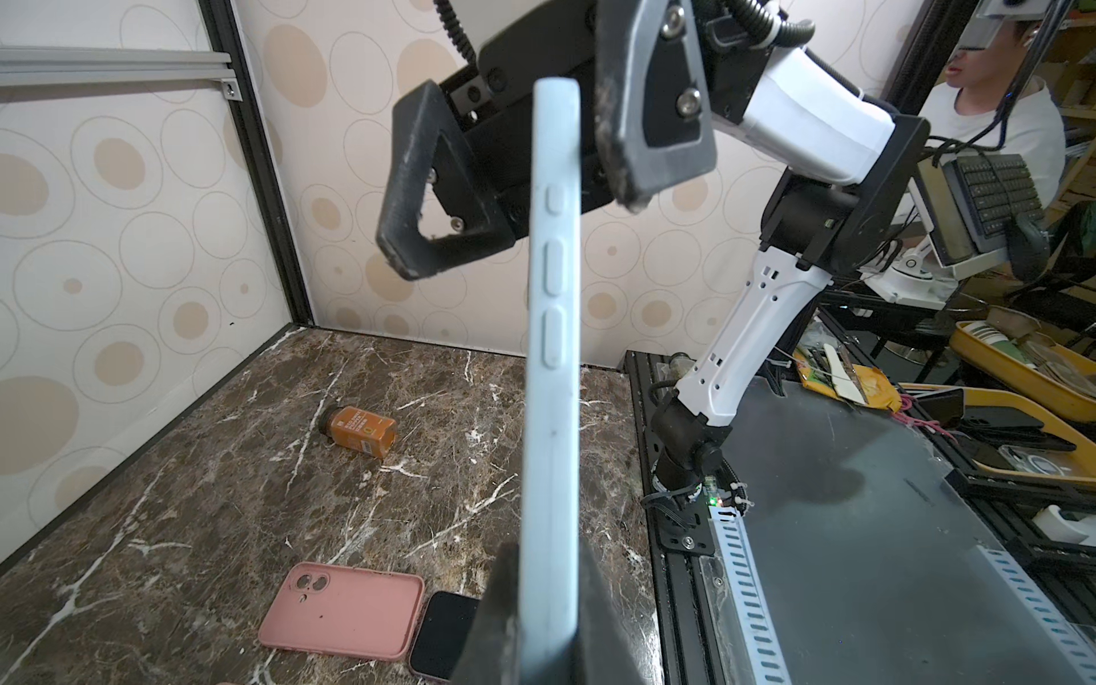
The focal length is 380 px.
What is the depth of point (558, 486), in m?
0.072
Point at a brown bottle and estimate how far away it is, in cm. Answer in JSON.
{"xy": [363, 431], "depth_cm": 54.3}
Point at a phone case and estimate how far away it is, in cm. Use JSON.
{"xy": [340, 609], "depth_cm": 40.5}
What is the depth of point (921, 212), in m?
0.548
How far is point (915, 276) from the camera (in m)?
1.078
